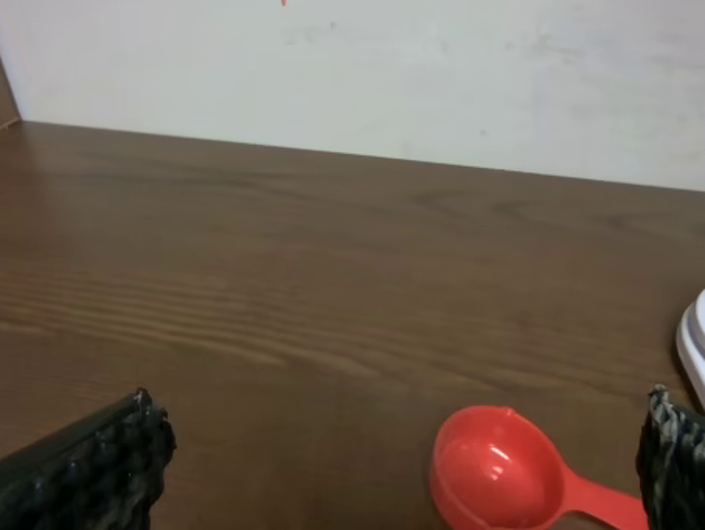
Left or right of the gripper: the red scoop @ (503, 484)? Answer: Right.
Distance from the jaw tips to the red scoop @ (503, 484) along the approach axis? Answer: 10.3 cm.
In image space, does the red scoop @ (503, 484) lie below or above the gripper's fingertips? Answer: Below.
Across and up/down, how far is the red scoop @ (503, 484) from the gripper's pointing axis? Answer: 4.8 cm right / 14.2 cm down.
